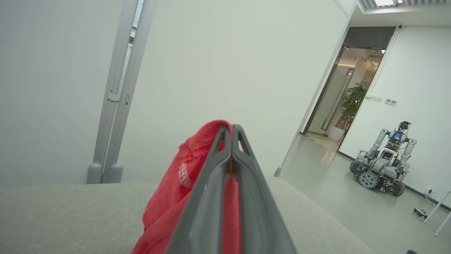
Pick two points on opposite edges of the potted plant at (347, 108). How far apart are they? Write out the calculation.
Physical size ≈ 128.6 cm
Edge pixels: (332, 140), (360, 83)
Size in pixels = sqrt((360 - 332)^2 + (140 - 83)^2) = 64 px
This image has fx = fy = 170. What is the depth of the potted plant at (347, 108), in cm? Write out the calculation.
Depth = focal length * physical size / size in pixels = 170 * 128.6 / 64 = 341.6 cm
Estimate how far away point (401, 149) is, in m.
2.203
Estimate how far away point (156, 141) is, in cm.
67.8
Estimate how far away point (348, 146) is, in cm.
323.9
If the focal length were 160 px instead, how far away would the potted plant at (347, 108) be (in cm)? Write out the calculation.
Depth = focal length * physical size / size in pixels = 160 * 128.6 / 64 = 321.5 cm
